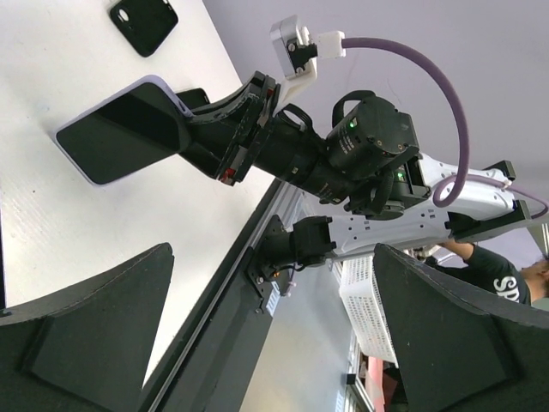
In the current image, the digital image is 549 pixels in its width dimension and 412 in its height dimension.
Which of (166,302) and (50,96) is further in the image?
(166,302)

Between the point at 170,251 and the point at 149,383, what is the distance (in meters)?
0.310

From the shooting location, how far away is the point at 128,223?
0.406m

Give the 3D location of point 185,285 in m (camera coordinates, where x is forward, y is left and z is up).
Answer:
(0.466, 0.126, -0.103)

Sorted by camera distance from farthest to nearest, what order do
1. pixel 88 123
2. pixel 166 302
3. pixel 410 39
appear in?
pixel 410 39, pixel 166 302, pixel 88 123

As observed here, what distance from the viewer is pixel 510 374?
6.2 centimetres

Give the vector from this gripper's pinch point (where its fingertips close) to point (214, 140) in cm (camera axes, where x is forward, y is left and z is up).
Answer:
(17.1, 5.8, 8.5)

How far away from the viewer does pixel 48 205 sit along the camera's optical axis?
327 mm

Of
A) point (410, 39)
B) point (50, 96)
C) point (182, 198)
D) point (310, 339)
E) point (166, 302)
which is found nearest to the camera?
point (50, 96)

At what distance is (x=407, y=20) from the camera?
25.62 inches

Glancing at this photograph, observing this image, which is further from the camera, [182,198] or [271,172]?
[182,198]

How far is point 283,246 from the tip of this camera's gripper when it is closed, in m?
0.489

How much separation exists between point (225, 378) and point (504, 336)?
48.6 centimetres

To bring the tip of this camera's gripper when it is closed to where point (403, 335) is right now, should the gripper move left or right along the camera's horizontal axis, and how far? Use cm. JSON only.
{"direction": "right", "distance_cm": 4.5}

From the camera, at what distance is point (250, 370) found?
0.539 meters

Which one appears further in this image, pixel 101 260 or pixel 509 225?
pixel 509 225

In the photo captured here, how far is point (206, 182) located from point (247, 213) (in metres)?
0.124

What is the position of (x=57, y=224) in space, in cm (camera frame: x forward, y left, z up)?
(33.0, 21.7, -1.3)

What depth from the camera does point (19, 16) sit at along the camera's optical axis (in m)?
0.346

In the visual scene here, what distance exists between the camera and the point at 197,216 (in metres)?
0.524

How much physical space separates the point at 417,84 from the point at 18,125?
71.2cm

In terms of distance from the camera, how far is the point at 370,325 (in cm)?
97.2

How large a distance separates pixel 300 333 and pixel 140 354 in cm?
65.0

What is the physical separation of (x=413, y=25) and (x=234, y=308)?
630 mm

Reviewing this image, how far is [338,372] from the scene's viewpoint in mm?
849

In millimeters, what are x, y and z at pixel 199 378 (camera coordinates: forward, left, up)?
(442, 102, -220)

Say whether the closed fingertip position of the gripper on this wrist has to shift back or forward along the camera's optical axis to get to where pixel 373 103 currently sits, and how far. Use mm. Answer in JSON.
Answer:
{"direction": "forward", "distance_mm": 134}
